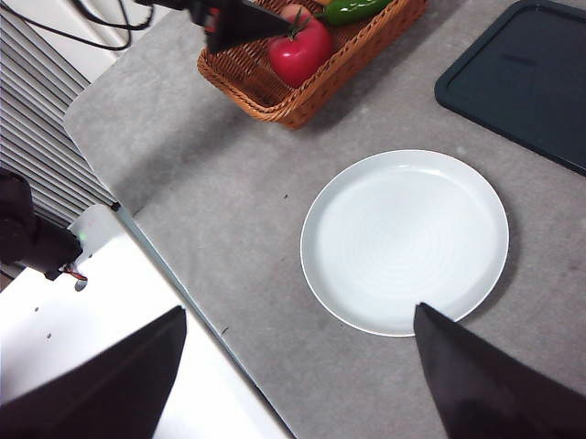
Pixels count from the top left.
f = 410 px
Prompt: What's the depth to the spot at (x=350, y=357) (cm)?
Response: 36.0cm.

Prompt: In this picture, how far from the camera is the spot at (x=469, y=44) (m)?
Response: 0.466m.

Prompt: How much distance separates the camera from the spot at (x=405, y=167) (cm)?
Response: 41.7cm.

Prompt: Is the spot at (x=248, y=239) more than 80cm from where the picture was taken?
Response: No.

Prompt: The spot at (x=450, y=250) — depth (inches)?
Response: 14.4in.

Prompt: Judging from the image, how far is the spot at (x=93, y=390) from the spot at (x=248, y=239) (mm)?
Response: 380mm.

